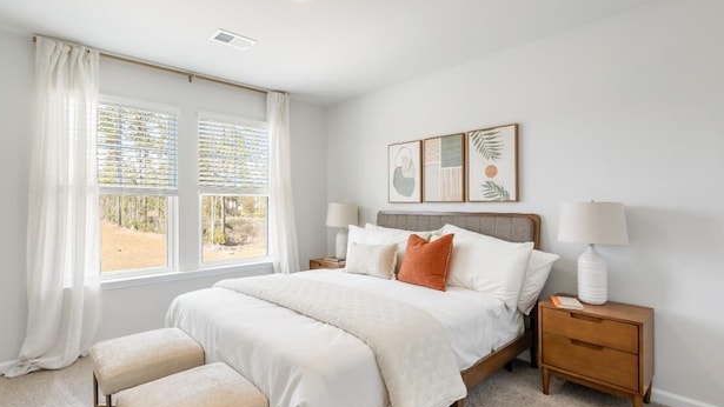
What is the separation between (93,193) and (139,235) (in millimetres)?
561

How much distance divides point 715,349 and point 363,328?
6.98ft

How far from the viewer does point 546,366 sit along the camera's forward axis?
241 cm

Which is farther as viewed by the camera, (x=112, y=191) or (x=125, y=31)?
(x=112, y=191)

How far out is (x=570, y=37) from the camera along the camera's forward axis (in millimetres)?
2699

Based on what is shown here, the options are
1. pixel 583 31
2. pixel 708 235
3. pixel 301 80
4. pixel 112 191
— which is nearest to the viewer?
pixel 708 235

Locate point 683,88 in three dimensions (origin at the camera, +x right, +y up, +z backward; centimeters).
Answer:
(199, 71, -224)

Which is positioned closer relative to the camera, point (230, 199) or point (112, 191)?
point (112, 191)

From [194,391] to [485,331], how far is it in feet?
5.44

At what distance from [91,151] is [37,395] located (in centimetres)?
181

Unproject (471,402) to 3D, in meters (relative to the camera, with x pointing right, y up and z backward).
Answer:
(0.70, -1.27, -2.33)

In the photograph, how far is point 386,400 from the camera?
5.62ft

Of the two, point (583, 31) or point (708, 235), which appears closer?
point (708, 235)

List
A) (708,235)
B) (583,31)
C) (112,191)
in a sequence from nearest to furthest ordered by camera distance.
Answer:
(708,235), (583,31), (112,191)

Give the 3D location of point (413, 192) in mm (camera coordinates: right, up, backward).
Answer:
(537, 116, -3784)

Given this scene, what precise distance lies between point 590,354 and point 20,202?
13.7ft

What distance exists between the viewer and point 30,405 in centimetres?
235

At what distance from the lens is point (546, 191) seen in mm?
2838

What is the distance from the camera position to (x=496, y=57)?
3123 millimetres

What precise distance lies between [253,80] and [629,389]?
397 cm

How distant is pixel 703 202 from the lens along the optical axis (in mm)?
2176

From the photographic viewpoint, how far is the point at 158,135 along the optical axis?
349 centimetres

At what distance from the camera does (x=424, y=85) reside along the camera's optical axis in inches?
144
